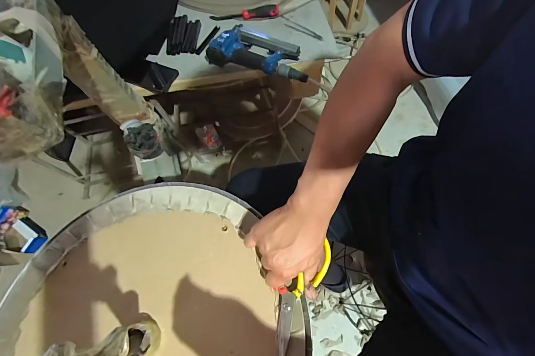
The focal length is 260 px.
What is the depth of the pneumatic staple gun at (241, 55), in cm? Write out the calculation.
Opposite edges: (205, 56), (308, 75)
Real span ~ 26.4 cm
Span in the image = sqrt((308 - 205)**2 + (75 - 56)**2) = 105 px
Distance from the camera = focal length * real span / span in the image = 260 * 26.4 / 105 = 65.4 cm
